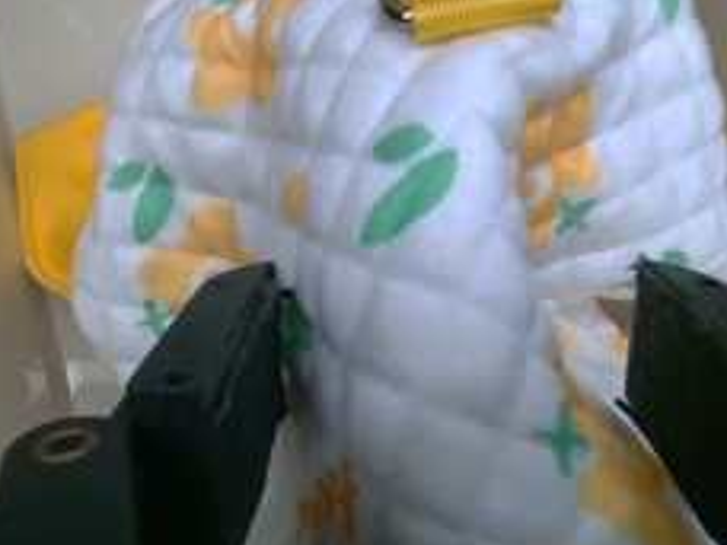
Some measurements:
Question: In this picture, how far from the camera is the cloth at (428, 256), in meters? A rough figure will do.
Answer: That's 0.08 m.

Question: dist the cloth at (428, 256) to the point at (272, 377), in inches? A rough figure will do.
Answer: Close to 1 in.

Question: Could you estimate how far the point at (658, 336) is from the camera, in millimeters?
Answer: The depth is 88 mm.

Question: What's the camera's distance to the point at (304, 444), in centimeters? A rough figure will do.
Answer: About 8 cm.

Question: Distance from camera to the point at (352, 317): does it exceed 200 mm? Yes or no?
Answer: No.

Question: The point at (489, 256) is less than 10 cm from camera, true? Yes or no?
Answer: Yes.

